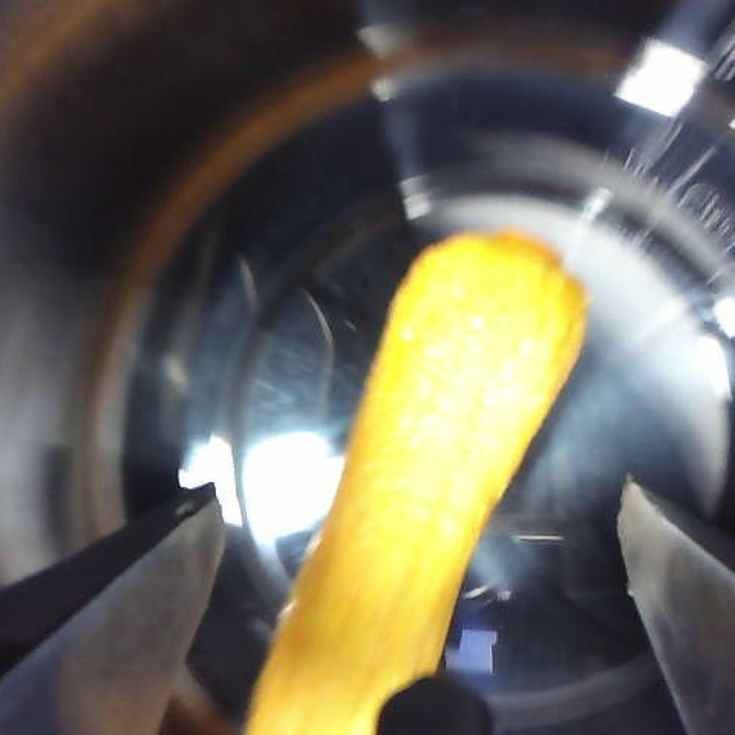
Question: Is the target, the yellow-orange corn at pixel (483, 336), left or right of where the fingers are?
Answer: right

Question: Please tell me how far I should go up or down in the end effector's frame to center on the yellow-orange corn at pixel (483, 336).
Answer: 31 mm up

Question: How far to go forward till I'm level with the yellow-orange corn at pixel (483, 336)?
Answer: 6 mm

